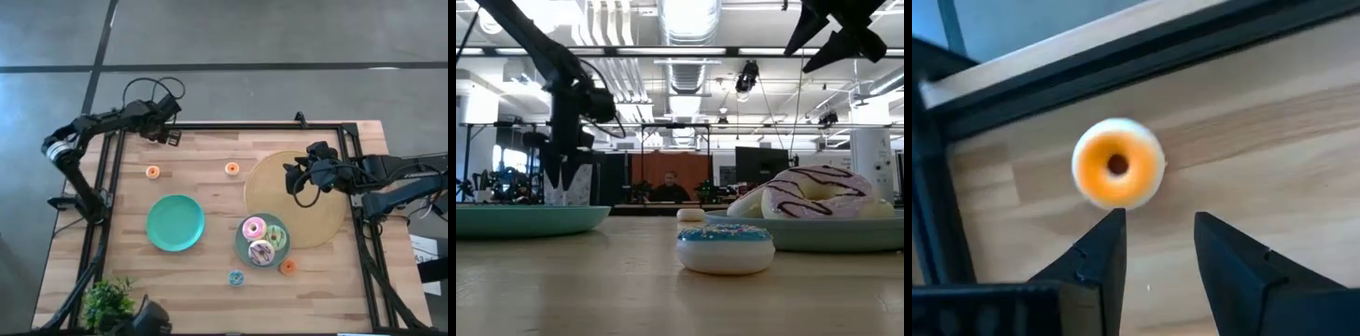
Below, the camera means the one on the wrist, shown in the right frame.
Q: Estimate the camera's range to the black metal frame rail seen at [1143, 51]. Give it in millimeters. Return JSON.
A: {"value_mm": 198}
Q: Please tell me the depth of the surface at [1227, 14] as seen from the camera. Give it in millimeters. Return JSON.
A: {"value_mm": 185}
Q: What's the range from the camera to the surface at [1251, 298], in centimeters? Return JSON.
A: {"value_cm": 6.5}
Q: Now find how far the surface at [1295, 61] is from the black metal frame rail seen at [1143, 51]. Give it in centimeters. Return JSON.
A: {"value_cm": 9.3}
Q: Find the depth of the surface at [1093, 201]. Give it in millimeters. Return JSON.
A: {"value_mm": 186}
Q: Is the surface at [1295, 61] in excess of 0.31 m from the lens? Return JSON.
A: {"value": false}
